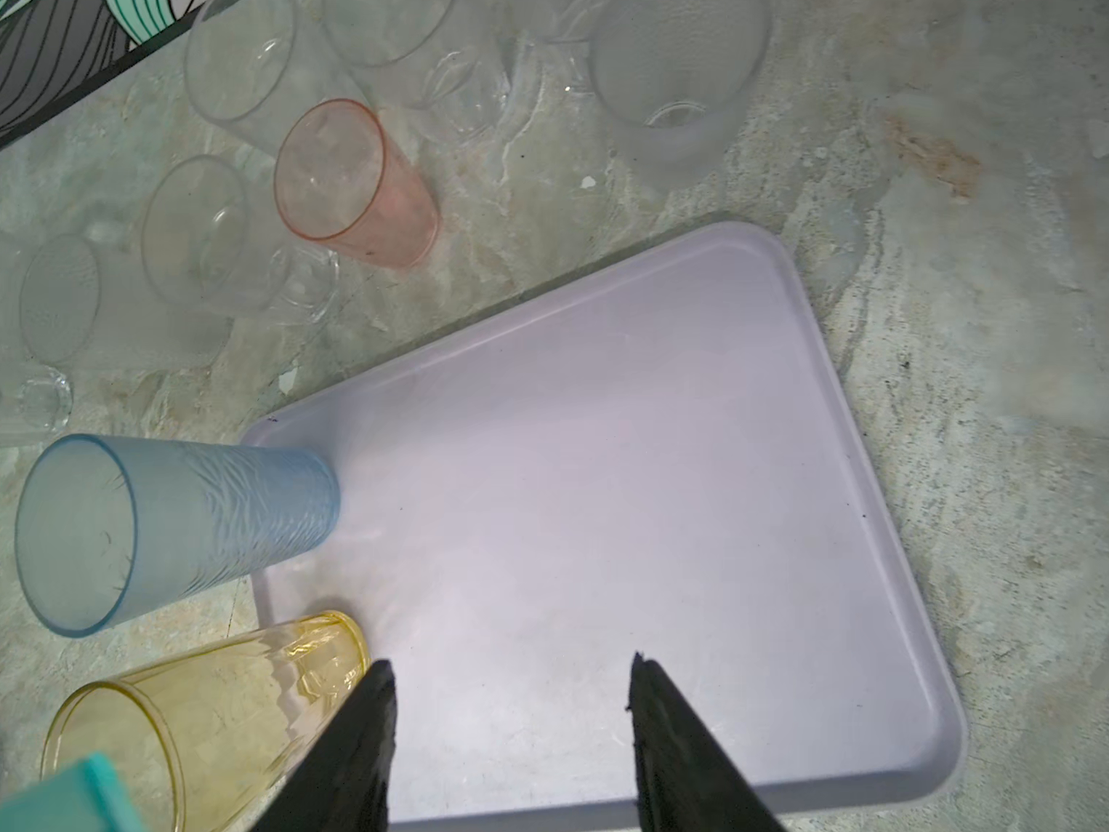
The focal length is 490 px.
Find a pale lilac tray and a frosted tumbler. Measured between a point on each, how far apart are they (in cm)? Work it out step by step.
Pale lilac tray: at (609, 488), depth ≈ 27.9 cm
Frosted tumbler: at (144, 521), depth ≈ 20.3 cm
Offset in the image plane ≈ 20.9 cm
Depth offset = 27.9 - 20.3 = 7.6 cm
Straight-line distance = sqrt(offset in the image plane^2 + depth offset^2) = sqrt(20.9^2 + 7.6^2) = 22.2 cm
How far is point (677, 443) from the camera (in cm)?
26.9
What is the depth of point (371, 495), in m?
0.330
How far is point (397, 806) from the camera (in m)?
0.308
